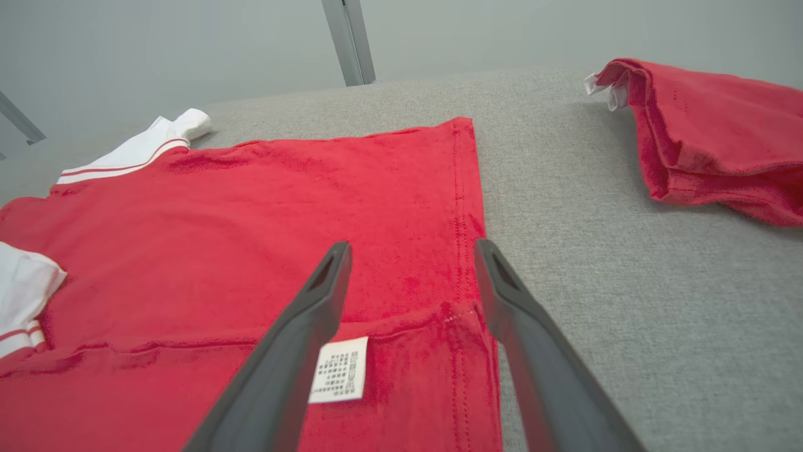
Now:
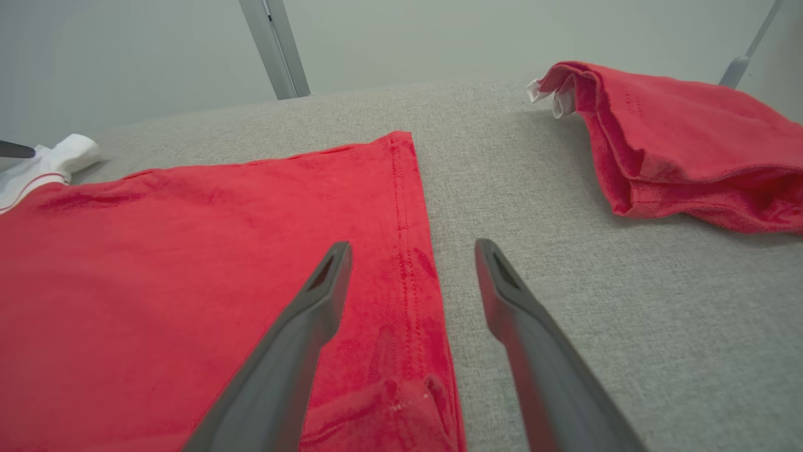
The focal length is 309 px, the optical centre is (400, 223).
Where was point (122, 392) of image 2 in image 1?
[245, 298]
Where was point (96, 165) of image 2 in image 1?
[208, 135]
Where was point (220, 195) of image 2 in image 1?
[311, 164]
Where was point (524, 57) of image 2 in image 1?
[593, 47]
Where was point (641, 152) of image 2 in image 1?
[679, 143]
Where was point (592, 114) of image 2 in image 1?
[641, 108]
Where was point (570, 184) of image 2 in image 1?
[616, 171]
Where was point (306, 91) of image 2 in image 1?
[372, 78]
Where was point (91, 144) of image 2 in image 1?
[206, 118]
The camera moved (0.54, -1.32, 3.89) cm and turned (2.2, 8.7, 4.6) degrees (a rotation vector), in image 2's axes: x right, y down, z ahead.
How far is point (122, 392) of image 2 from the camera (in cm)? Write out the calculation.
Same point in image 1: (245, 298)
Lens distortion: too large to triangulate
Estimated depth ~ 12.9 cm
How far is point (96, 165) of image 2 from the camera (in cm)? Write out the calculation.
Same point in image 1: (208, 135)
Lens distortion: too large to triangulate
Estimated depth ~ 27.4 cm
